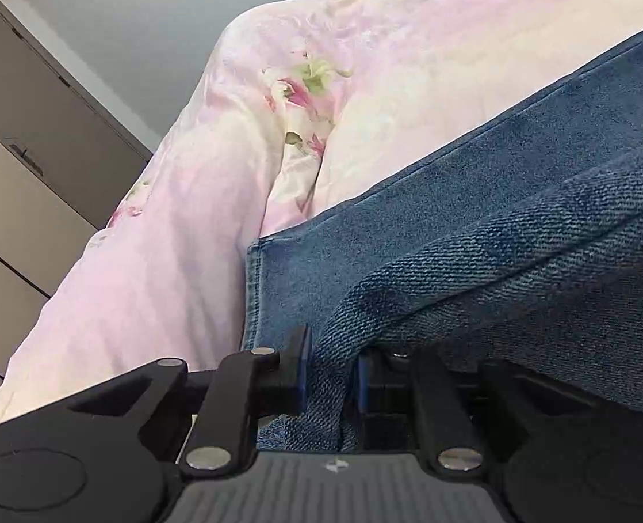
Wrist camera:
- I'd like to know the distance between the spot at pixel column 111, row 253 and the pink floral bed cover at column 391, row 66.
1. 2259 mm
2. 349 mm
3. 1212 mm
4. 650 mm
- 2
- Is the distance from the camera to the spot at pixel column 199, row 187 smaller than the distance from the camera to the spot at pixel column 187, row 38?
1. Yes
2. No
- 1
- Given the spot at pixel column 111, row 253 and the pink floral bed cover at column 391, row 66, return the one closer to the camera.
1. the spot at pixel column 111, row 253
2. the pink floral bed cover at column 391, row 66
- 1
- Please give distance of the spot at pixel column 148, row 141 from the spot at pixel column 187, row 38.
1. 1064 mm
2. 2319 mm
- 1
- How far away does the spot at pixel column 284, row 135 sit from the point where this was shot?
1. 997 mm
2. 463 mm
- 2
